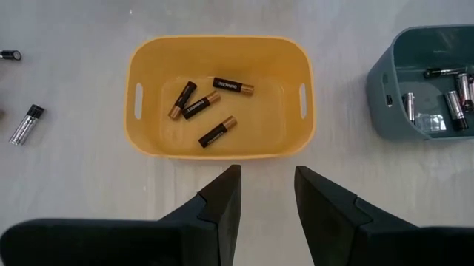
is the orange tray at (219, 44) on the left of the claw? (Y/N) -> Y
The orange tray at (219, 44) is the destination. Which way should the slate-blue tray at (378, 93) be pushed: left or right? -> left
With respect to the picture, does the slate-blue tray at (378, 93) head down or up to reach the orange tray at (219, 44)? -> up
